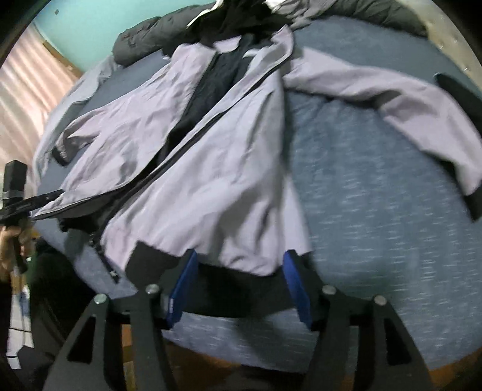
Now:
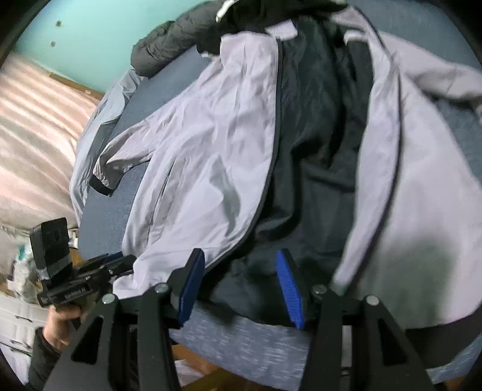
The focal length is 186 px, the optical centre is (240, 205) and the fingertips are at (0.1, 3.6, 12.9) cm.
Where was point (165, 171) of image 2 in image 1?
[101, 145]
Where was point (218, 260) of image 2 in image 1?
[105, 196]
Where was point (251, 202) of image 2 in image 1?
[140, 168]
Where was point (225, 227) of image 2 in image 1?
[118, 180]
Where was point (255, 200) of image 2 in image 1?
[142, 167]
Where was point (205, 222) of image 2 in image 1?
[109, 177]
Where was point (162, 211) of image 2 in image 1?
[89, 171]
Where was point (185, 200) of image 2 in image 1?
[105, 166]
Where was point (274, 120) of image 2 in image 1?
[181, 116]
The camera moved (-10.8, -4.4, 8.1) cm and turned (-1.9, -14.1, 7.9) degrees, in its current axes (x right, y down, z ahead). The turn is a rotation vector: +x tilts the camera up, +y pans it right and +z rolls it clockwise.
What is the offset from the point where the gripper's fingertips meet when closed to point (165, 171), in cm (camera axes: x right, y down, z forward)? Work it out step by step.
Same point in image 1: (101, 145)
Lens distortion: too large to triangulate
Depth: about 27.4 cm
Right of the camera: about -11.9 cm
Down from the camera: about -5.3 cm
From the fingertips = (right, down, depth) - fingertips = (-11.9, -5.3, 27.4) - (0.1, 3.6, 12.9) = (-12.0, -8.9, 14.5) cm
Would closing now pinch that exact spot? no
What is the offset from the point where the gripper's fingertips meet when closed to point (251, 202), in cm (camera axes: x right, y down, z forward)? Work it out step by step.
Same point in image 1: (140, 168)
Lens distortion: too large to triangulate
Depth: about 20.3 cm
Right of the camera = (x - centre x) * depth / focal length = (251 - 240) * 20.3 / 186 = 1.2 cm
Down from the camera = (y - centre y) * depth / focal length = (202 - 205) * 20.3 / 186 = -0.3 cm
From the fingertips = (right, down, depth) - fingertips = (1.2, -0.3, 20.3) - (0.1, 3.6, 12.9) = (1.1, -3.9, 7.4) cm
Would closing now pinch that exact spot? no
